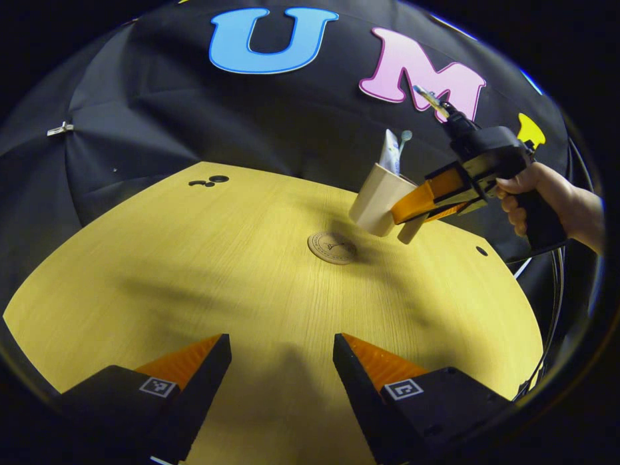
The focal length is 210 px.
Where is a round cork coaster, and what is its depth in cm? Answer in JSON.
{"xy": [332, 248], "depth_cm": 36.0}
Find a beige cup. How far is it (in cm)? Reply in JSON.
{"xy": [373, 200], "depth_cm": 26.0}
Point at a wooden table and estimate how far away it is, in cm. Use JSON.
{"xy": [192, 266], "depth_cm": 27.1}
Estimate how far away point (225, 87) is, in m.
0.400
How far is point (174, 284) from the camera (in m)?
0.240
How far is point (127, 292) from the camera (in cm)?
20.9
